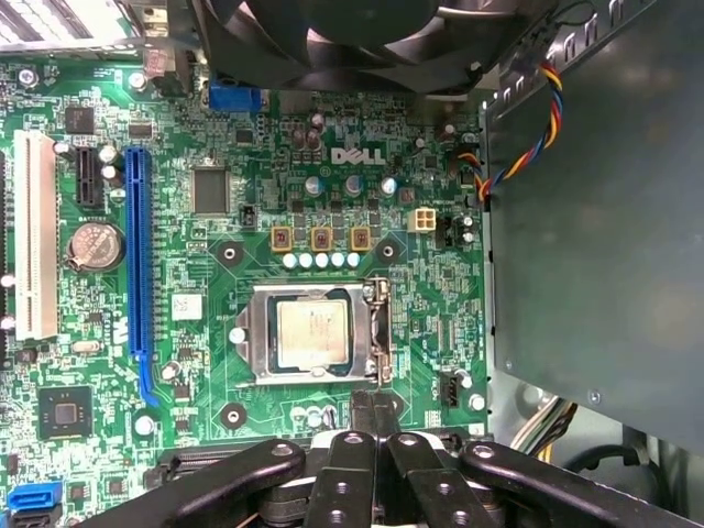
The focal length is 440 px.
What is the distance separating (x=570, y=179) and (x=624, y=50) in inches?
1.80

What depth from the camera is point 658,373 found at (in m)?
0.13

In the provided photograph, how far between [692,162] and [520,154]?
0.09m

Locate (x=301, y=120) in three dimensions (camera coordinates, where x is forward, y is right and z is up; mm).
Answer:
(208, -23, 73)

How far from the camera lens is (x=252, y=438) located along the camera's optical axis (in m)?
0.20

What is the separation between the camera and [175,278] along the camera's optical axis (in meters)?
0.20

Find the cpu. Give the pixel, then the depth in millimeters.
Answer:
(314,334), 201 millimeters

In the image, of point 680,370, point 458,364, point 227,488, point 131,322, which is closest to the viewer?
point 227,488

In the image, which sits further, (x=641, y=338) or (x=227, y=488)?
(x=641, y=338)

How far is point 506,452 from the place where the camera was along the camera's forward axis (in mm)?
108

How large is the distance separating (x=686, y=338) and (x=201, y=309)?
18.0 cm

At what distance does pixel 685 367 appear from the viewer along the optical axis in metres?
0.12

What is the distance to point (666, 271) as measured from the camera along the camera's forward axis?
124mm

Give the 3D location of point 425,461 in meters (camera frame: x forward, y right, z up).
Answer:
(0.106, 0.018, -0.046)

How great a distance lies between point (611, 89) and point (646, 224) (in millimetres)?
48

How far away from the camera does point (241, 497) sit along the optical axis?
9.5 cm

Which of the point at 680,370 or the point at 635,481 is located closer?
the point at 680,370

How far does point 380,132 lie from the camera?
0.701ft
